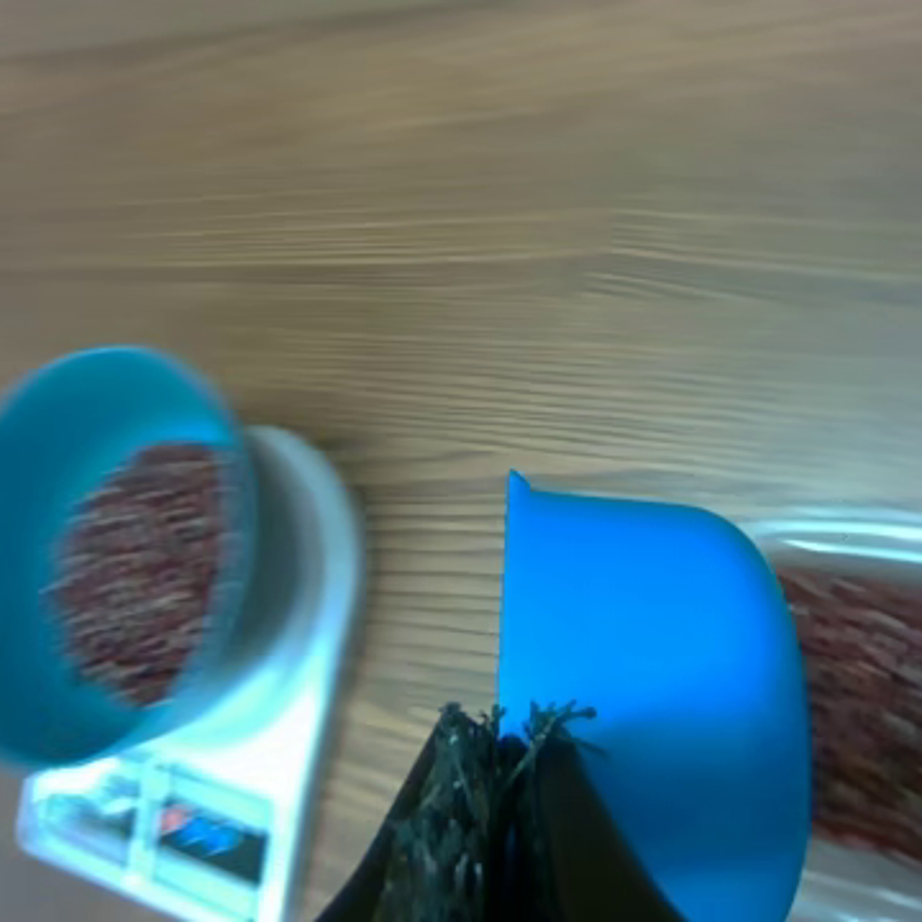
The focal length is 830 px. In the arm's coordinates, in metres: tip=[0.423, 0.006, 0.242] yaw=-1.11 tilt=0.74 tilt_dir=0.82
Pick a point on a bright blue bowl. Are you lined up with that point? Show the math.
Bright blue bowl: at (111, 400)
Going straight down, the gripper lands at: (718, 699)
Gap right in the image: about -0.255 m
Gap up in the image: about 0.125 m
Image right, in the arm's axes = (cos(yaw), sin(yaw)) = (cos(-1.11), sin(-1.11)) = (0.445, -0.896)
Image up, in the arm's axes = (-sin(yaw), cos(yaw)) = (0.896, 0.445)
Move = gap right * image right + gap up * image up = -0.255 * (0.445, -0.896) + 0.125 * (0.896, 0.445) = (-0.001, 0.284) m
New position = tip + move = (0.423, 0.006) + (-0.001, 0.284) = (0.422, 0.290) m
Length of the move = sqrt((-0.001)^2 + 0.284^2) = 0.284 m
Lined up (within 0.02 m)? 0.284 >= 0.02, so no
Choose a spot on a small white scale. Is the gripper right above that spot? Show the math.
Small white scale: at (175, 820)
Going straight down, the gripper lands at: (718, 699)
Gap right in the image: about -0.243 m
Gap up in the image: about -0.059 m
Image right, in the arm's axes = (cos(yaw), sin(yaw)) = (cos(-1.11), sin(-1.11)) = (0.445, -0.896)
Image up, in the arm's axes = (-sin(yaw), cos(yaw)) = (0.896, 0.445)
Move = gap right * image right + gap up * image up = -0.243 * (0.445, -0.896) + (-0.059) * (0.896, 0.445) = (-0.161, 0.191) m
New position = tip + move = (0.423, 0.006) + (-0.161, 0.191) = (0.262, 0.197) m
Length of the move = sqrt((-0.161)^2 + 0.191^2) = 0.250 m
Lined up (within 0.02 m)? 0.250 >= 0.02, so no
